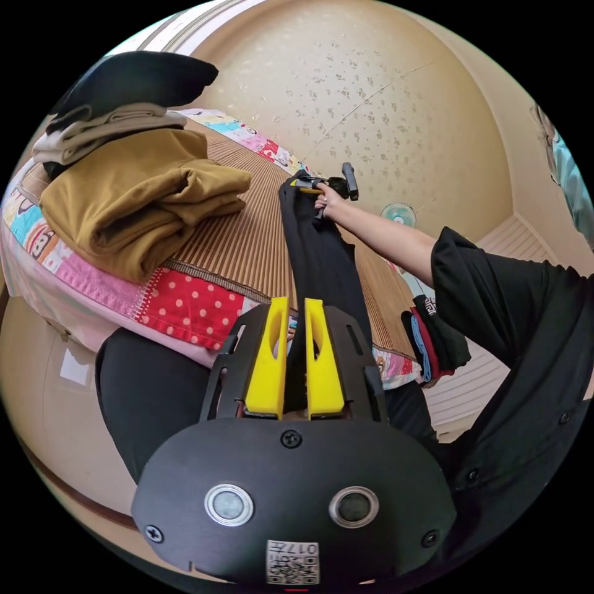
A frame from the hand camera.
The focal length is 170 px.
The point at (169, 325) sits 6.9 inches from the camera.
From the viewpoint of this photo, the point at (297, 241) is 16.6 inches away.
The point at (338, 259) is at a depth of 20.3 inches.
Relative to the camera, the point at (327, 285) sits at a depth of 16.6 inches.
